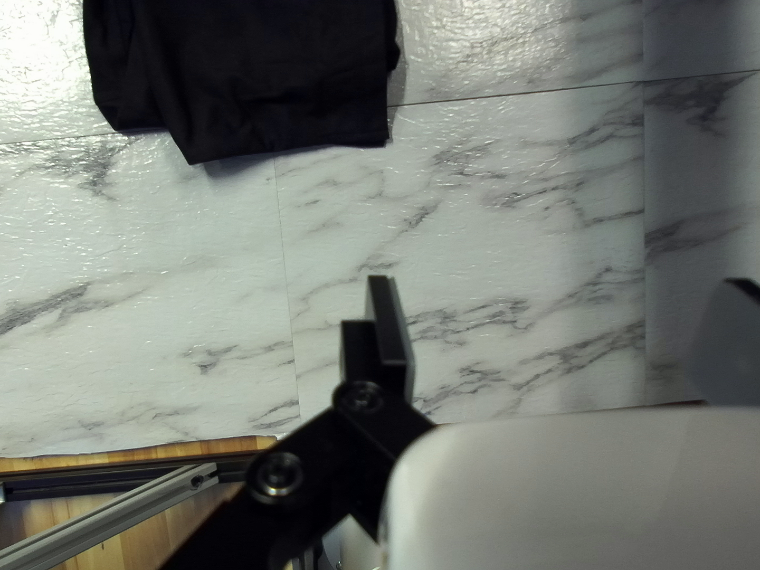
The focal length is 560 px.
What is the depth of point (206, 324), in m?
0.480
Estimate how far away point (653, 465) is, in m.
0.071
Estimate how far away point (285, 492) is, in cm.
9.2
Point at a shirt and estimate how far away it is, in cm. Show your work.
Position in the image: (267, 73)
Endpoints: (92, 82), (387, 82)
Apparent size = 387 - 92 = 295 px
Physical size ≈ 23.6 cm
Depth = focal length × physical size / apparent size = 560 × 23.6 / 295 = 44.8 cm
